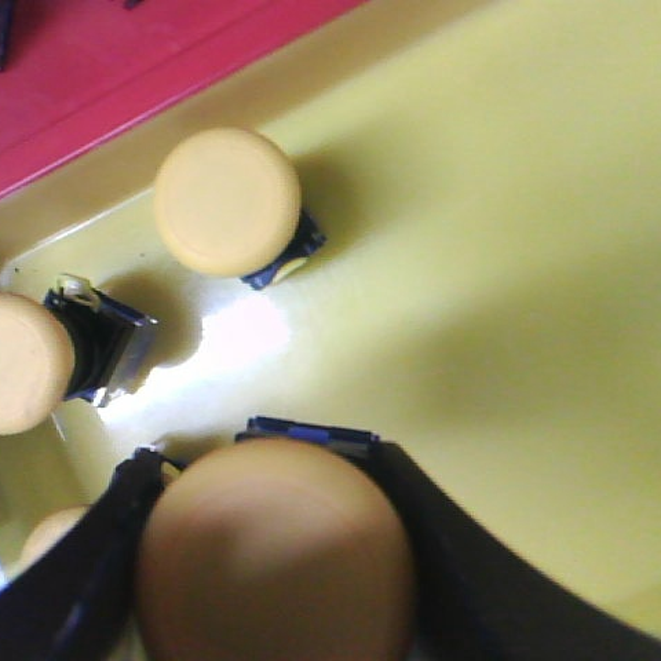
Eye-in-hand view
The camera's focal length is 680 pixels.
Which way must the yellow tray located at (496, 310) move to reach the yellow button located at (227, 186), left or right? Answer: left
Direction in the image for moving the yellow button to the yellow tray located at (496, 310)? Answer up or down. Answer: down
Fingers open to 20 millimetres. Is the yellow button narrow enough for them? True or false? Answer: False.
